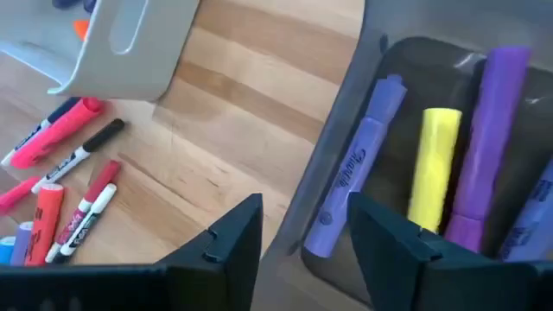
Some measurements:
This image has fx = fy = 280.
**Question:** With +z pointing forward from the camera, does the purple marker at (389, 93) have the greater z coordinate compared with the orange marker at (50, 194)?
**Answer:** no

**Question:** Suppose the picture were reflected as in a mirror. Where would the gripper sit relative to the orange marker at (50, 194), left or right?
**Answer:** left

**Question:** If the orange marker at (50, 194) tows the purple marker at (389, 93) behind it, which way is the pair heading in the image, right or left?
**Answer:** left

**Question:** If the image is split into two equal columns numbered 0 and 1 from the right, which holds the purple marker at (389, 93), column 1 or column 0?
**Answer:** column 0

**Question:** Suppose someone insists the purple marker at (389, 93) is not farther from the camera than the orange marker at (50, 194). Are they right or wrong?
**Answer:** right

